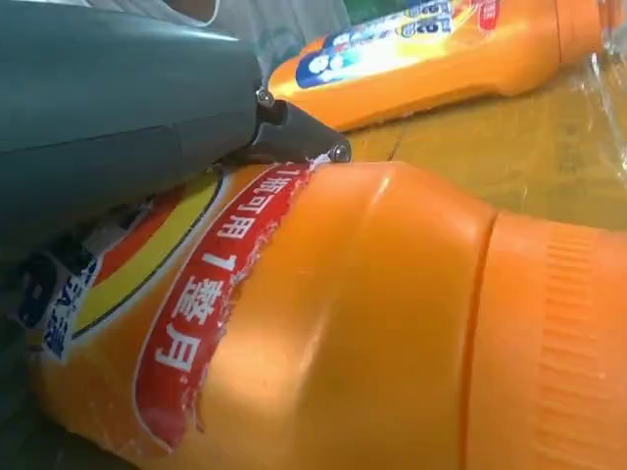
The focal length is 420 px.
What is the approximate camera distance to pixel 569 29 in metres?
0.252

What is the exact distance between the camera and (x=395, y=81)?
30.7 centimetres

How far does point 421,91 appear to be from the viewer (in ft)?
1.001

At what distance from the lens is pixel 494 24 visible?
267 mm

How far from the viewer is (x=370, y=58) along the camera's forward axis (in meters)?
0.313

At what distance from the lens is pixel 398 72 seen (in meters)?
0.303

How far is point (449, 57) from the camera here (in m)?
0.284

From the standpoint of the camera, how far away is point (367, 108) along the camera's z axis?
32.6 cm
